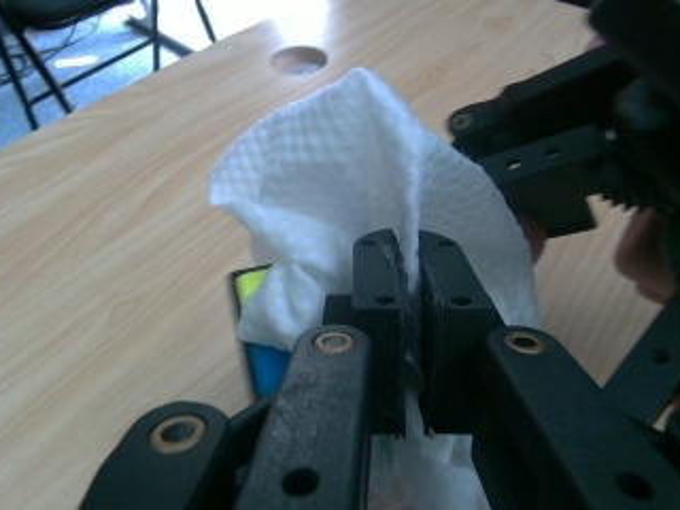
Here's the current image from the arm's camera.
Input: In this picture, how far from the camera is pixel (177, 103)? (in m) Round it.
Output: 0.37 m
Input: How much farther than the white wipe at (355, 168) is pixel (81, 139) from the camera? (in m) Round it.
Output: 0.25 m
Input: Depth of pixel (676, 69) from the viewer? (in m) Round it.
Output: 0.06 m
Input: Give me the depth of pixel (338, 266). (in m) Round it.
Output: 0.10 m
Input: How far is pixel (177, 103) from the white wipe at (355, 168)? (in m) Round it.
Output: 0.32 m
